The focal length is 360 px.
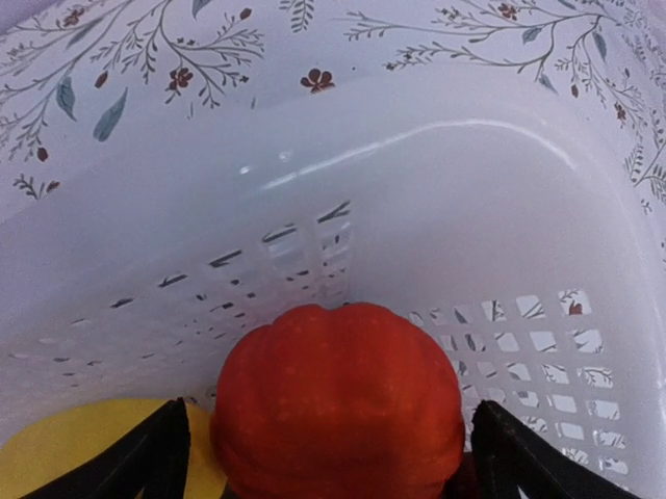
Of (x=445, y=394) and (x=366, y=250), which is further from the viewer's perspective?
(x=366, y=250)

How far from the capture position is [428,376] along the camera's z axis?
0.275 feet

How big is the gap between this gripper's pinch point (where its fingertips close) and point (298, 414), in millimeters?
24

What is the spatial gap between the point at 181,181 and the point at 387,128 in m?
0.099

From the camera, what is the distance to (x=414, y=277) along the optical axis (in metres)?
0.154

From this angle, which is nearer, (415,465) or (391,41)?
(415,465)

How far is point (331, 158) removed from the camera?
15.7 cm

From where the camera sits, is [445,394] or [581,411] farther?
[581,411]

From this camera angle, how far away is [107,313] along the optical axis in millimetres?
140

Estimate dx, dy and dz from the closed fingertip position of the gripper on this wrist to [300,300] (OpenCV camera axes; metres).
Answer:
(-0.013, -0.028, 0.055)

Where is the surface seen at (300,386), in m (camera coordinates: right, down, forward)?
(-0.007, 0.033, 0.077)

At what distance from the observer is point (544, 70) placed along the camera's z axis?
6.94 inches

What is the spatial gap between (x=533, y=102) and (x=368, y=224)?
0.414ft

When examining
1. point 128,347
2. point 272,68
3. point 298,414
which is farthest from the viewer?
point 272,68

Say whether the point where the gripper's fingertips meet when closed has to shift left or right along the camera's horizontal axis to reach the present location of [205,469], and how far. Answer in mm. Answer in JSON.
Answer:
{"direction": "left", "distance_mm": 40}

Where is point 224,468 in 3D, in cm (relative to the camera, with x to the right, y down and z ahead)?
(-3.1, 6.6, 8.7)

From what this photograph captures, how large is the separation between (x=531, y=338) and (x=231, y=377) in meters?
0.145

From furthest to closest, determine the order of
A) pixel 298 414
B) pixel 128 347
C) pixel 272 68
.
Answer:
pixel 272 68 > pixel 128 347 > pixel 298 414

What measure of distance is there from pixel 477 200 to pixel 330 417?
5.01 inches

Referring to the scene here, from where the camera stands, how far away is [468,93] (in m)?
0.168

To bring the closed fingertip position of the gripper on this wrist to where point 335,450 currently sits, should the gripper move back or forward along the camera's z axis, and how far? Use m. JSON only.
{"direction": "back", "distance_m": 0.018}

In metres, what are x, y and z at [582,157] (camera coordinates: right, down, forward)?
(0.151, -0.052, 0.171)

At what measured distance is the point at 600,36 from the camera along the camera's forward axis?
18.9 centimetres

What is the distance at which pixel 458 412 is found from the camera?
0.280ft

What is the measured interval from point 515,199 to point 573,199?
0.043 m

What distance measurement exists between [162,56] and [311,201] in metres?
0.115

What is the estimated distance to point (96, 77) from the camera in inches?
5.98
